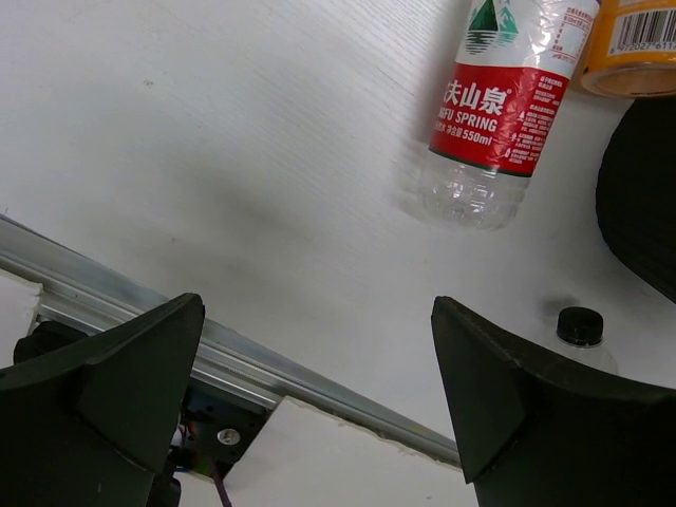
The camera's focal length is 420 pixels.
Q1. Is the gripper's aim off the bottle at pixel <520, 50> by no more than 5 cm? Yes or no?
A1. No.

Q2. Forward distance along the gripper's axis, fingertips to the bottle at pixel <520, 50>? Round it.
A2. 13 cm.

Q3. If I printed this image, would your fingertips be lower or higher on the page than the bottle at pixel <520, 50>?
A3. Lower.

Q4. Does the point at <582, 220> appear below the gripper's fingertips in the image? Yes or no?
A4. No.

